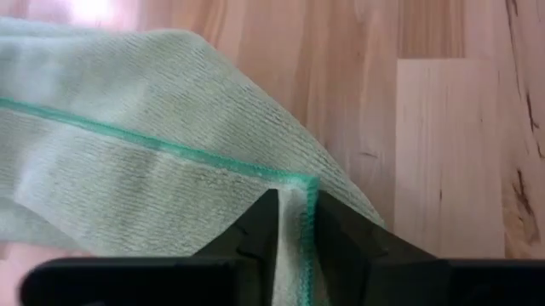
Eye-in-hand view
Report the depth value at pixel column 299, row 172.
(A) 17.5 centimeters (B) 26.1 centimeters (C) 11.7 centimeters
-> (C) 11.7 centimeters
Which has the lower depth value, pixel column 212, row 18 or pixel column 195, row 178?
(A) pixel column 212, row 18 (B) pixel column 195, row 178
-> (B) pixel column 195, row 178
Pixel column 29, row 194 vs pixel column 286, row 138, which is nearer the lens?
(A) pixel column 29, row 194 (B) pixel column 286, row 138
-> (B) pixel column 286, row 138
